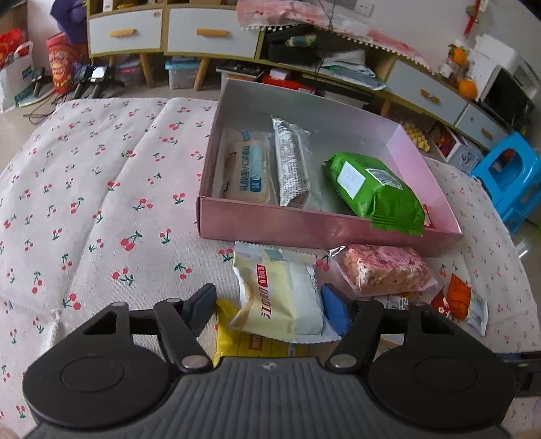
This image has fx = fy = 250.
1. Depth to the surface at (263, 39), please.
The depth is 73.7 centimeters.
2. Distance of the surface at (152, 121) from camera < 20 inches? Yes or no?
Yes
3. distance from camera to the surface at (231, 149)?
21.0 centimeters or so.
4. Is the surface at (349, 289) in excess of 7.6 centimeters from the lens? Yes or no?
Yes
